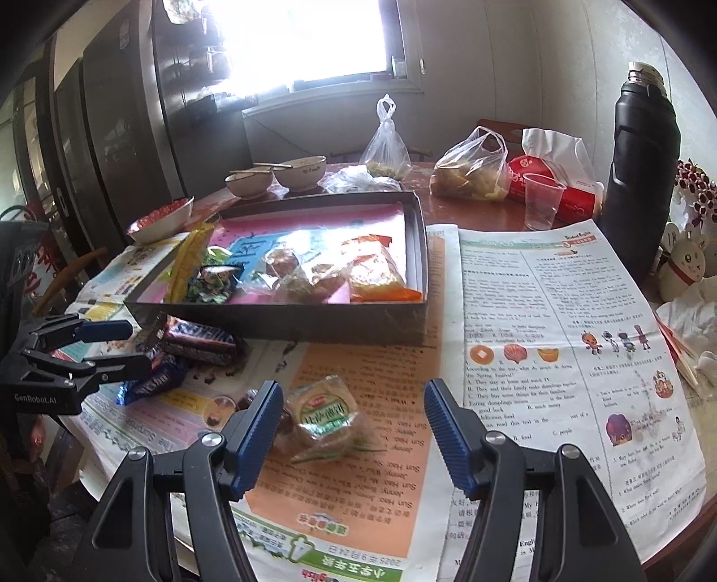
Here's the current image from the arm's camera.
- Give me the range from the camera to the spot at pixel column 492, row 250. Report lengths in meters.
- 0.282m.
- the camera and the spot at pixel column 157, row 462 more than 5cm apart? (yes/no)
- Yes.
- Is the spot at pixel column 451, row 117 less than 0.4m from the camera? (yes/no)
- No.
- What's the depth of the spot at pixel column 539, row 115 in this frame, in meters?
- 0.872m.
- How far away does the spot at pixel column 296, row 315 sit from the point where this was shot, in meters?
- 0.187m.
